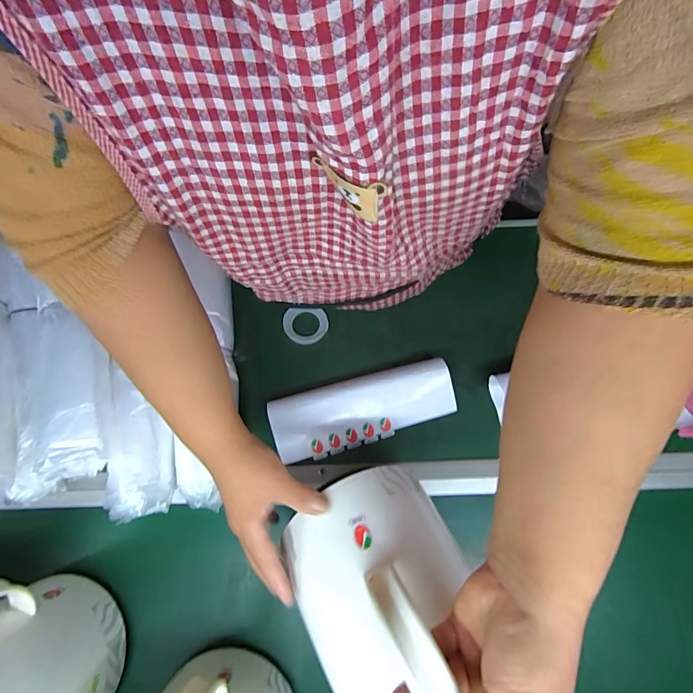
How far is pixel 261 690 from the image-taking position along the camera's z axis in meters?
0.399

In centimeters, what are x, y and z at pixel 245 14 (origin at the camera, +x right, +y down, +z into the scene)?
(-3.7, -12.3, 14.4)

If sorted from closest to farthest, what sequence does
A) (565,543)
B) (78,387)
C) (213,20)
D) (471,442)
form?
1. (213,20)
2. (565,543)
3. (78,387)
4. (471,442)

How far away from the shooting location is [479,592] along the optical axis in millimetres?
234

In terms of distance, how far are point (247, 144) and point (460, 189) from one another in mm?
136

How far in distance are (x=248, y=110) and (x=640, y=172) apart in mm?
195

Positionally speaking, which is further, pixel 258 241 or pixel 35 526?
pixel 35 526

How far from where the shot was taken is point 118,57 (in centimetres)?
17.0

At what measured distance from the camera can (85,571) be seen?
1.603 feet

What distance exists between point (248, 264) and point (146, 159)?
119 mm

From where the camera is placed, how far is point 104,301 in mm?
286

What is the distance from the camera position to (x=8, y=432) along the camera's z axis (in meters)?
0.428

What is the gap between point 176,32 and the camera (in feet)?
0.542

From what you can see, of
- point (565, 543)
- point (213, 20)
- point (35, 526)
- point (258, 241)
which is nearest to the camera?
point (213, 20)

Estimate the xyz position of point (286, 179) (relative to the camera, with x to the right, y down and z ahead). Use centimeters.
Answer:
(-3.7, -10.2, 23.8)

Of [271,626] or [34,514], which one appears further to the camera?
[34,514]

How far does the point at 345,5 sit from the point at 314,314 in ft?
1.351

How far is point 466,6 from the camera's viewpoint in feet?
0.529

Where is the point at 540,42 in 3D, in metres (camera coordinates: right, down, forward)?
(0.086, -0.135, 0.173)

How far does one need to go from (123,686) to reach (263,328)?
1.438 ft

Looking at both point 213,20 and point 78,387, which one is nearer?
point 213,20

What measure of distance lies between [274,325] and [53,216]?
0.299m

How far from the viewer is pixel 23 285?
0.514 metres
